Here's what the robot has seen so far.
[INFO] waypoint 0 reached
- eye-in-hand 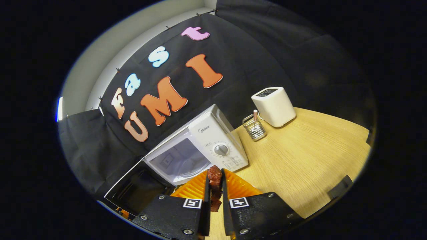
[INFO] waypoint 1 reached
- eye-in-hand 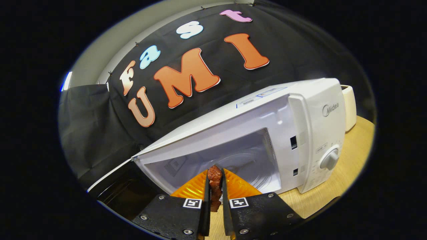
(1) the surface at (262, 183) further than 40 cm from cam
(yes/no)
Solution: no
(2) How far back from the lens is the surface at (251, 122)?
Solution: Close to 11.5 cm.
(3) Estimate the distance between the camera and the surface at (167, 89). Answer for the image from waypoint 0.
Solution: Maybe 69.7 cm.
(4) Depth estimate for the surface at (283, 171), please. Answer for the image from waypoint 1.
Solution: It's about 13.3 cm away.
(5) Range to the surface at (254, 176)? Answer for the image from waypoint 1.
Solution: Approximately 23.3 cm.
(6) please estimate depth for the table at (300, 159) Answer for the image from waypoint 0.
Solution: Close to 19.4 cm.
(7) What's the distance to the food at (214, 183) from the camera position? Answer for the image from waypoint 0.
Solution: Approximately 10.2 cm.
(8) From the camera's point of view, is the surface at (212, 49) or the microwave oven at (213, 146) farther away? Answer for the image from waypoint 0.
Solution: Farther: the surface at (212, 49)
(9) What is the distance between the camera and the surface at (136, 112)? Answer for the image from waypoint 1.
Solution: 67.2 cm.
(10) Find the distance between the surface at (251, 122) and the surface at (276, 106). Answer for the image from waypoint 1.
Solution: The distance is about 3.5 cm.
